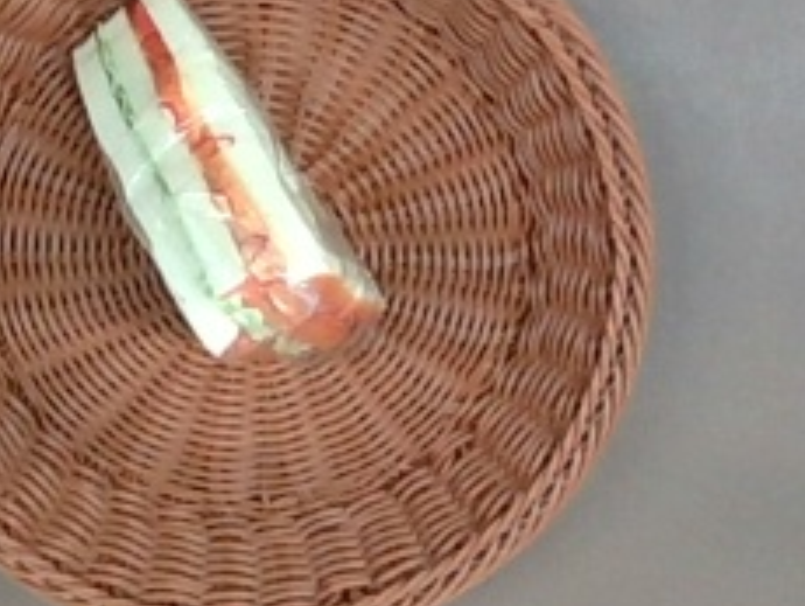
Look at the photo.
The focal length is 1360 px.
Point to the sandwich, then give the depth in m. It may not be in the frame, in which case answer "unknown". (218, 215), 0.457 m
Locate the round reddish-brown wicker basket and estimate the distance from the camera (m). It may not be in the frame, in which case answer "unknown". (505, 425), 0.528 m
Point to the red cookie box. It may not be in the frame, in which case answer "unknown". unknown
